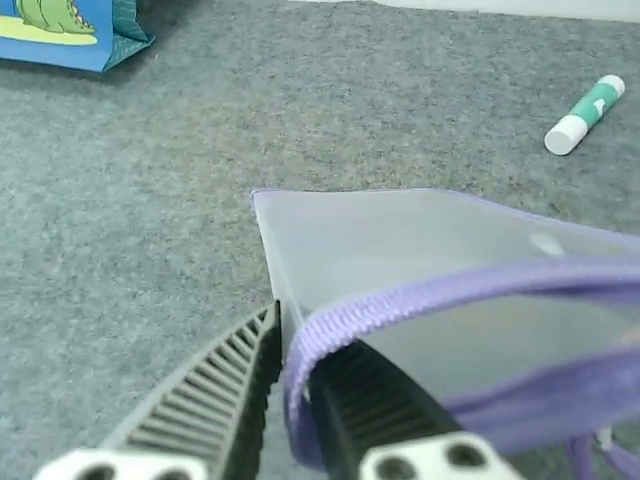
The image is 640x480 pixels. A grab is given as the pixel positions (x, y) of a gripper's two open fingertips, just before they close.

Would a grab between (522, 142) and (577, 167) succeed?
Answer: No

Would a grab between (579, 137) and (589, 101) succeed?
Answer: No

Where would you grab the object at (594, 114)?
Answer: [[560, 105], [612, 128]]

